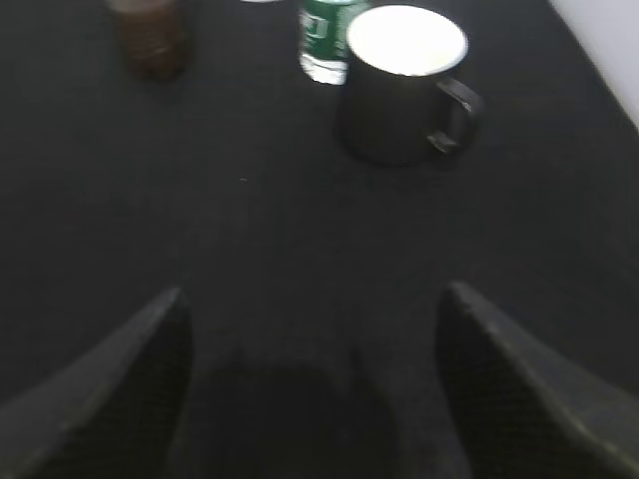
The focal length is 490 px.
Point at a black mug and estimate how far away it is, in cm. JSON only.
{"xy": [399, 84], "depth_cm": 26.3}
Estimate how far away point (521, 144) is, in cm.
33.0
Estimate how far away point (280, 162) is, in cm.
31.8
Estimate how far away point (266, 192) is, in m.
0.301
